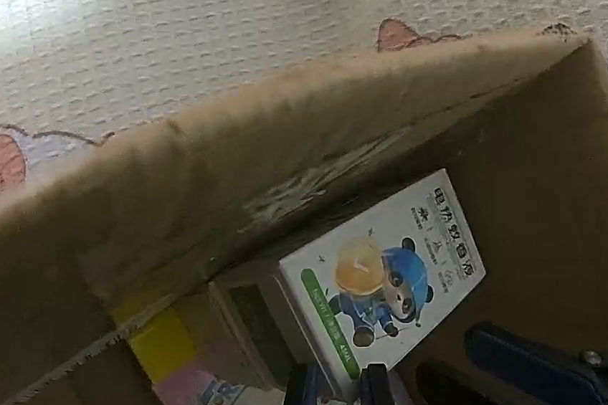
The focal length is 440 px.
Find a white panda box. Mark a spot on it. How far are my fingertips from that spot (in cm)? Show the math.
Where the fingertips would meet: at (345, 381), depth ≈ 13.1 cm
White panda box: at (347, 299), depth ≈ 12.2 cm
Ahead = object depth - fingertip depth = 12.2 - 13.1 = -0.9 cm
Right of the fingertips ≈ 0.1 cm
Down from the fingertips ≈ -2.5 cm
Straight-line distance = √(ahead² + right² + down²) = √((-0.9)² + 0.1² + (-2.5)²) = 2.7 cm
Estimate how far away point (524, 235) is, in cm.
16.3
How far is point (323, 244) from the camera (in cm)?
12.0
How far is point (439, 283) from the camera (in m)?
0.15
